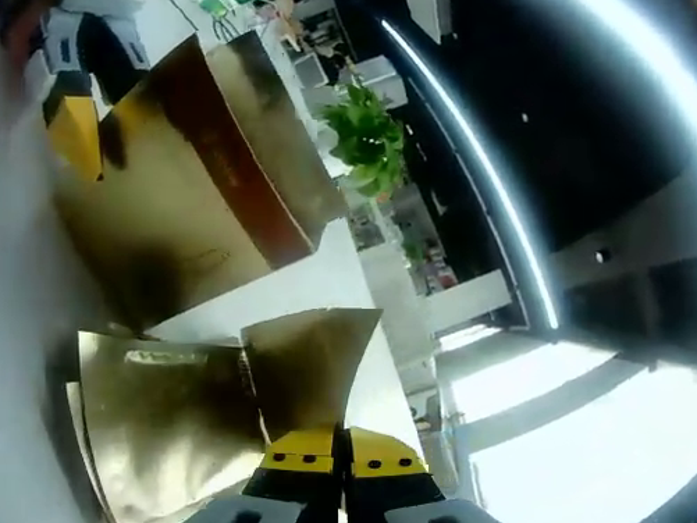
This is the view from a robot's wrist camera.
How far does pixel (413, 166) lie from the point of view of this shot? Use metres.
That's 5.965 m.
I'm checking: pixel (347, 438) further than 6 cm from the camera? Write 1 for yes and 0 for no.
1
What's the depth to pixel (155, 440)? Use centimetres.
Roughly 11.4 cm.
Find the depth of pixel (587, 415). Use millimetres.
Maybe 1401 mm.
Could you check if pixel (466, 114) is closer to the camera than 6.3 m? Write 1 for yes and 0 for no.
1
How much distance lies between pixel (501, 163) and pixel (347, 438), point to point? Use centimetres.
~413.3 cm
